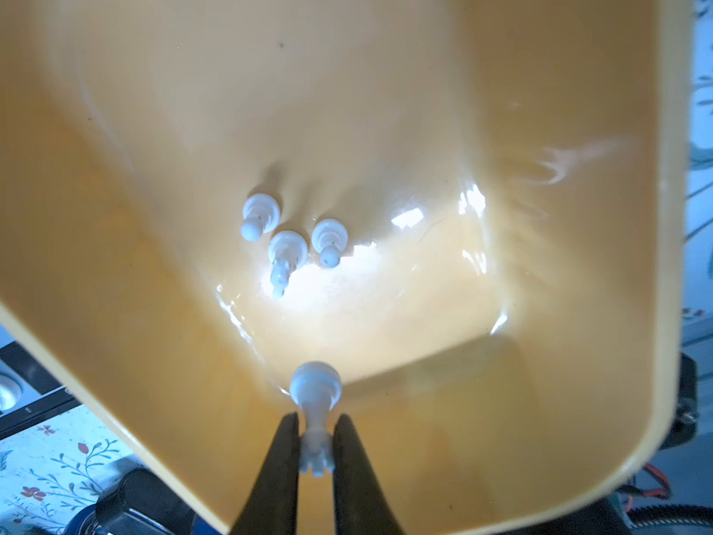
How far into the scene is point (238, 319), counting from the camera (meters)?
Roughly 0.151 m.
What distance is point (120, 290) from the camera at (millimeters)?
Its depth is about 103 mm.
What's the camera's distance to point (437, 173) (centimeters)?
12.8 cm.
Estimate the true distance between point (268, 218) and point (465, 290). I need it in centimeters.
I get 9.9 cm.
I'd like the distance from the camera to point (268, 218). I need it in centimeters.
Somewhere near 12.0 cm.
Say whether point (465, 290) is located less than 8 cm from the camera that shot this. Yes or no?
No.
